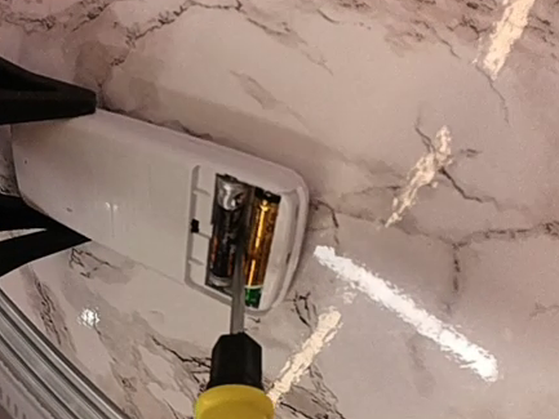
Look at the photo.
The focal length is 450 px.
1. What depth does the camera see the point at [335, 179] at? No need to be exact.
Depth: 142 millimeters.
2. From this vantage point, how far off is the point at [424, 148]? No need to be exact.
That's 128 millimeters.
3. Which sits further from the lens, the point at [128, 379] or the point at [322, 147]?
I'd go with the point at [128, 379].
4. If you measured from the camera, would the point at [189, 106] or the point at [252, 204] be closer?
The point at [252, 204].
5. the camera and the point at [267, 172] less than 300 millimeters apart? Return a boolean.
true
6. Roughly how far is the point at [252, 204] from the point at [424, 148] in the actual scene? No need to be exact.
I get 55 millimeters.
